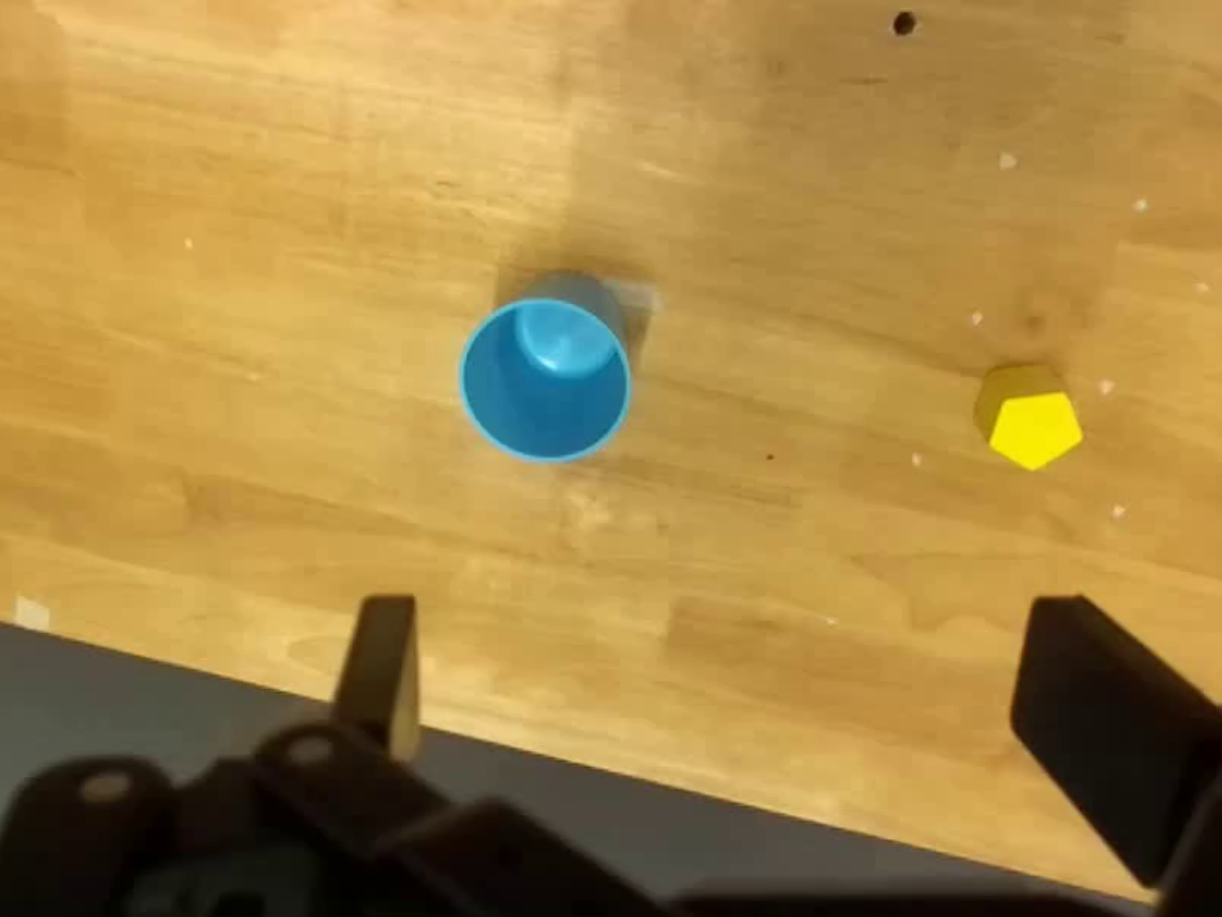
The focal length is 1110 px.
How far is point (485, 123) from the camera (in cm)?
55.2
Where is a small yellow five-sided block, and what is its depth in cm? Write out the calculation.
Position in the image: (1037, 431)
Endpoints: (1001, 365), (1050, 463)
Size in the image = sqrt((1050 - 1001)^2 + (463 - 365)^2) = 110 px
Real size ≈ 5.4 cm
Depth = focal length * real size / size in the image = 1110 * 5.4 / 110 = 54.5 cm
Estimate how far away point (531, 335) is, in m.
0.59
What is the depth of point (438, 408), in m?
0.63
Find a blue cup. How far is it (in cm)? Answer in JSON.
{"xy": [546, 380], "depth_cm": 59.7}
